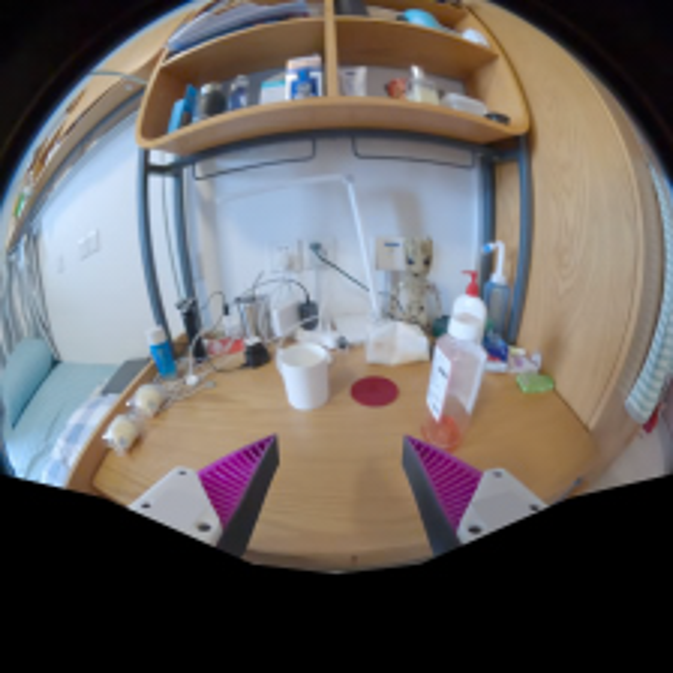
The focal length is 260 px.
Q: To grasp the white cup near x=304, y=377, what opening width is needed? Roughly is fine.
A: About 7 centimetres, judging by the image.
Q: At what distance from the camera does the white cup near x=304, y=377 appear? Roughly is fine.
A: About 39 centimetres from the camera.
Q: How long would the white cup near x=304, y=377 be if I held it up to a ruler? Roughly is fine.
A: Probably 11 centimetres.
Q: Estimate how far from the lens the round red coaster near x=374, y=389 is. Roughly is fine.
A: Roughly 47 centimetres.
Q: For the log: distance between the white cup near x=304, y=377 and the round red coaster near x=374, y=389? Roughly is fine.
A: It comes to 14 centimetres.
